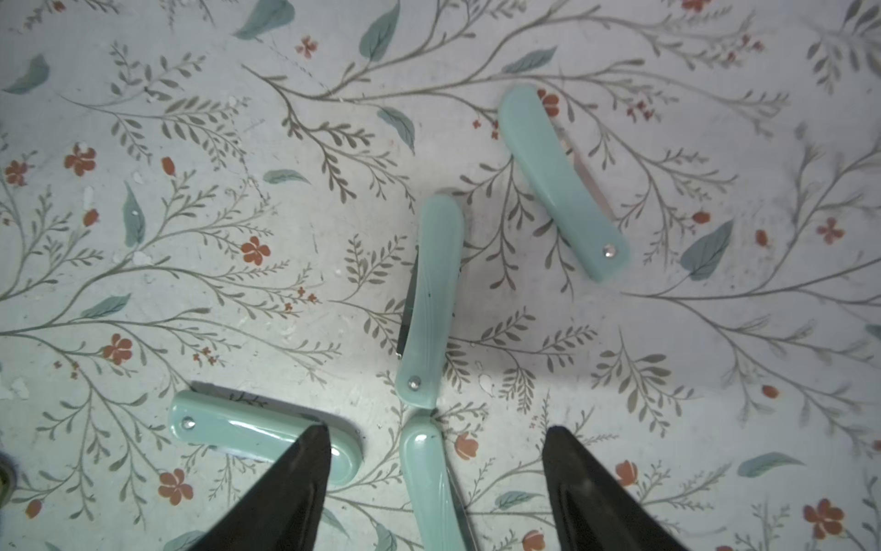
Under 5 centimeters from my fingertips to the teal knife at (432, 478)?
Answer:
no
